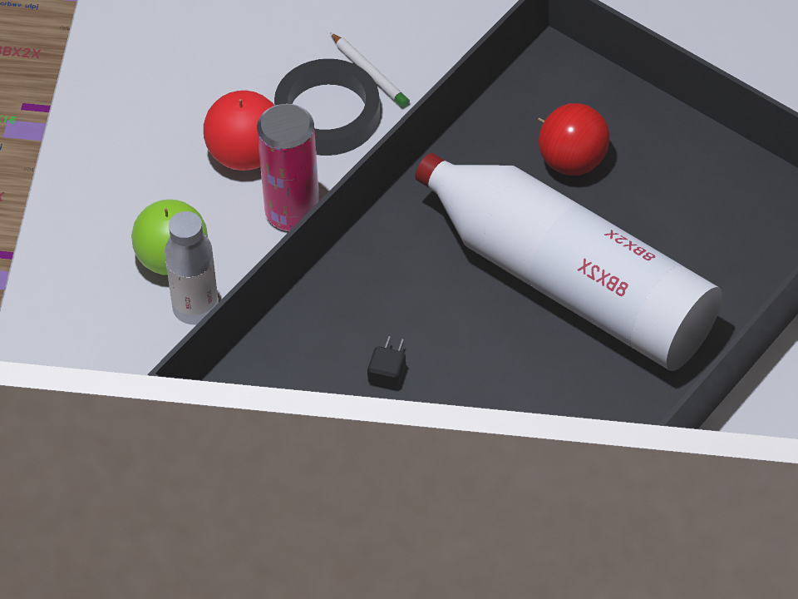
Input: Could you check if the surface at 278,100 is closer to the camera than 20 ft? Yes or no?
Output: Yes.
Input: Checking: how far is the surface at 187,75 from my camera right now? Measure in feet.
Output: Roughly 10.6 ft.
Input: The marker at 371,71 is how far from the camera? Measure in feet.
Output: Roughly 10.6 ft.
